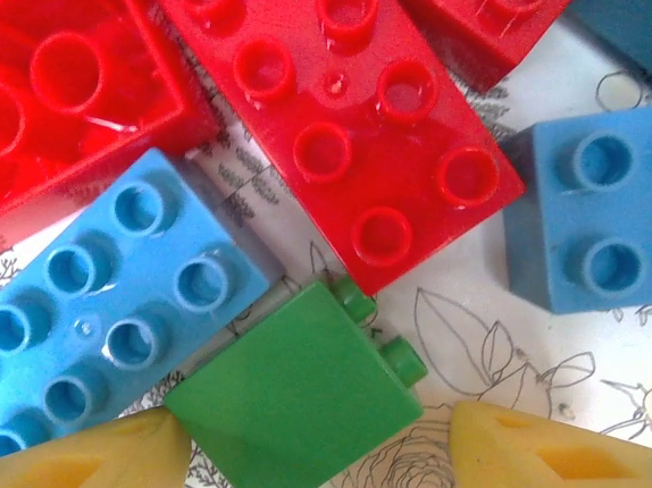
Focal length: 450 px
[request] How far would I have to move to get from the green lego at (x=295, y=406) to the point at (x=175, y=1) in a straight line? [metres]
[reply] Approx. 0.073 m
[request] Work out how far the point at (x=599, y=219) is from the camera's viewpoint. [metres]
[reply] Approx. 0.071 m
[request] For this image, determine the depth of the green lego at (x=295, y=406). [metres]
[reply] Approx. 0.082 m
